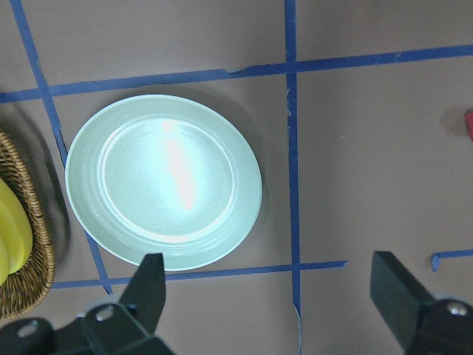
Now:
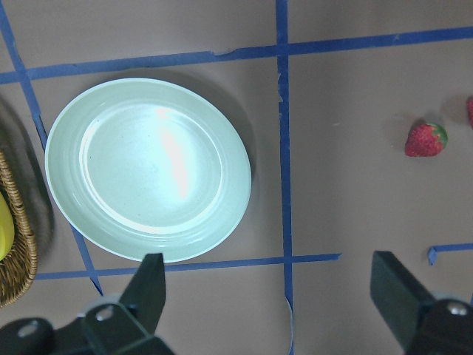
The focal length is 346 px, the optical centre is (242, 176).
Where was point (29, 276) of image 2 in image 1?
[47, 285]
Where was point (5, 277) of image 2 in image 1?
[21, 286]
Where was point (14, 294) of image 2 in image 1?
[30, 303]
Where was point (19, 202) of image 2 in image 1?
[40, 212]
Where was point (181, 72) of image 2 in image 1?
[195, 89]
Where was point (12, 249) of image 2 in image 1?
[30, 259]
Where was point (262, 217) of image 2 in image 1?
[271, 226]
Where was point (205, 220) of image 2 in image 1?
[216, 229]
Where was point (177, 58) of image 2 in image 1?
[191, 75]
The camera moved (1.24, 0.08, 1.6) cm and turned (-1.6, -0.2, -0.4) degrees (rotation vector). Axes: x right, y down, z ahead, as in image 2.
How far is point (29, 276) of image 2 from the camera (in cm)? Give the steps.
In image 1: (47, 285)
Lens distortion: small
With the camera's turn undone = (47, 285) rotated by (1.6, 0.2, 0.4) degrees = (49, 273)
Shift in x = 49 - 29 = 20 px
Pixels from centre = 49 - 242 = -193 px
Depth = (focal length * move right - pixels from centre * move ahead) / shift = (346 * 1.24 - (-193) * 1.6) / 20 = (429.04 - (-308.8)) / 20 = 737.84 / 20 = 36.9 cm
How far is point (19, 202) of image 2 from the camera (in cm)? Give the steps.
In image 1: (40, 212)
Lens distortion: small
With the camera's turn undone = (40, 212) rotated by (1.6, 0.2, 0.4) degrees = (42, 201)
Shift in x = 42 - 19 = 23 px
Pixels from centre = 42 - 242 = -200 px
Depth = (focal length * move right - pixels from centre * move ahead) / shift = (346 * 1.24 - (-200) * 1.6) / 23 = (429.04 - (-320)) / 23 = 749.04 / 23 = 32.6 cm
